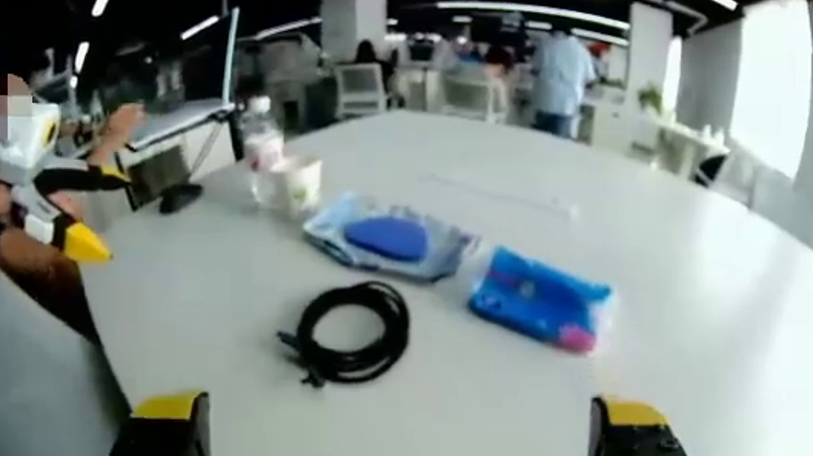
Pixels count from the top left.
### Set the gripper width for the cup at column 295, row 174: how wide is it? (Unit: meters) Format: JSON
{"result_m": 0.063}

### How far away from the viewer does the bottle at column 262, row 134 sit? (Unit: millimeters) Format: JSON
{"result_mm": 439}

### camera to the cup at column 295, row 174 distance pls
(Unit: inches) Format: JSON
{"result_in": 16.2}

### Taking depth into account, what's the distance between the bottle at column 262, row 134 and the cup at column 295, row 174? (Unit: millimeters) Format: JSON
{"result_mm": 104}

